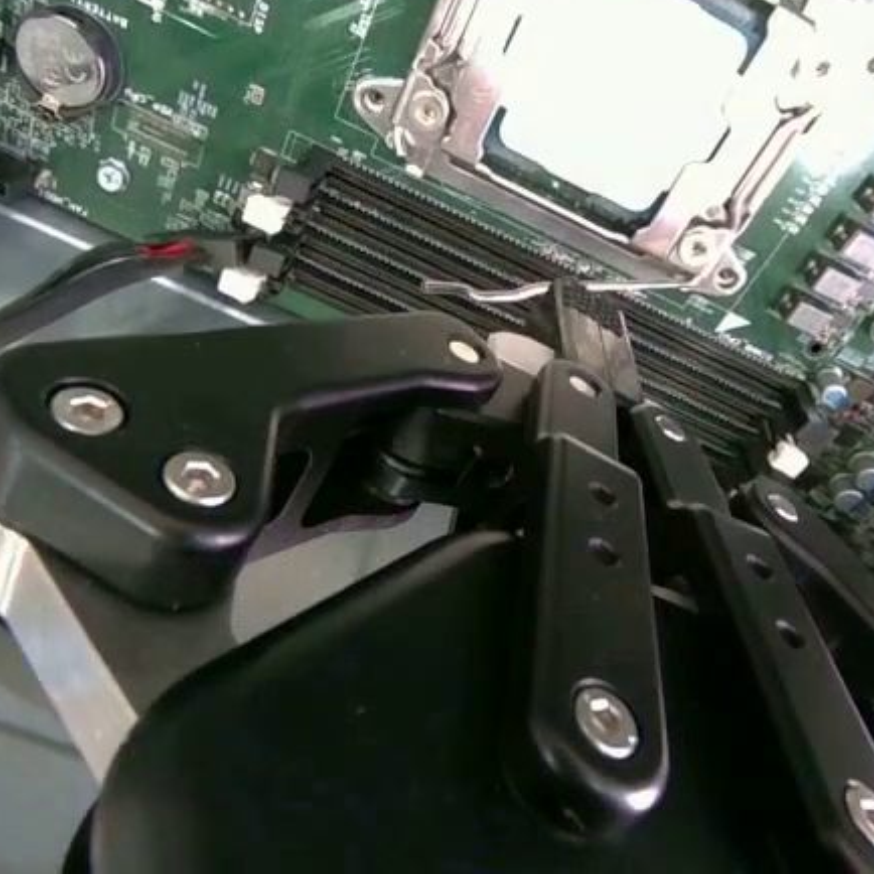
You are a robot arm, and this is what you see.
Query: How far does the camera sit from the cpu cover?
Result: 169 mm.
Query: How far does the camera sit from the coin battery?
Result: 176 mm.
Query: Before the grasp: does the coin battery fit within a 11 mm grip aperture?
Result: No.
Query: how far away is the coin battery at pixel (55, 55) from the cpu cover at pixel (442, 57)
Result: 87 mm.
